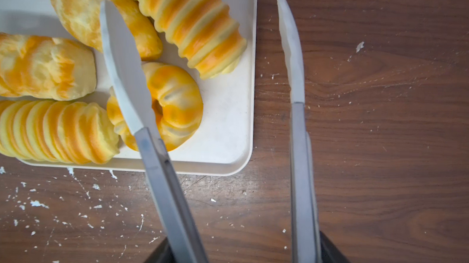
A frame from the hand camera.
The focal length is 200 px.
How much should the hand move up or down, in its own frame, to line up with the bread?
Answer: Up: 5.3 cm
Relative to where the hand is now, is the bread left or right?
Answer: Left
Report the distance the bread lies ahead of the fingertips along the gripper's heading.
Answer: 14.7 cm
